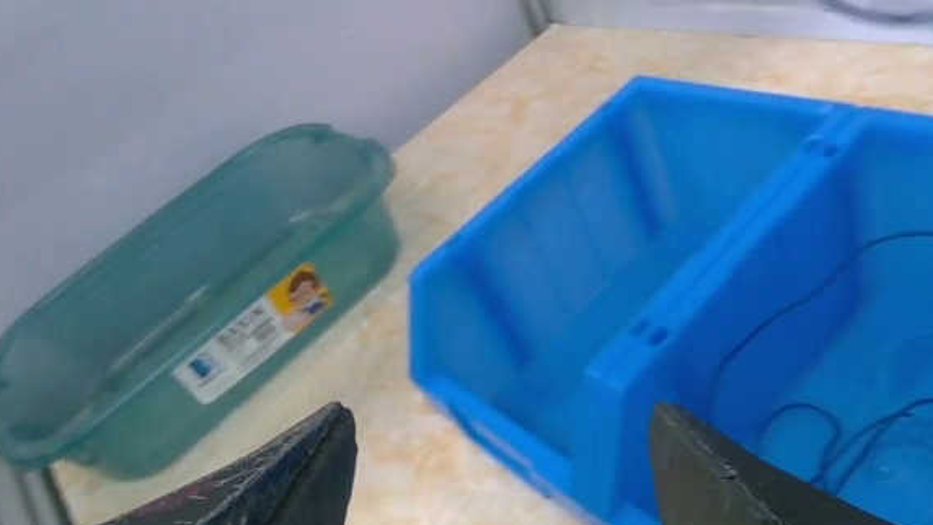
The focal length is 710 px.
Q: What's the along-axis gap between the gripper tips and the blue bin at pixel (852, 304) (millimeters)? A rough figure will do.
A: 180
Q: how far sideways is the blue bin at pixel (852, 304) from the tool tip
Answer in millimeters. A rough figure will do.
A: 189 to the right
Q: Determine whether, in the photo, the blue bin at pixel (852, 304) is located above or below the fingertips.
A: above
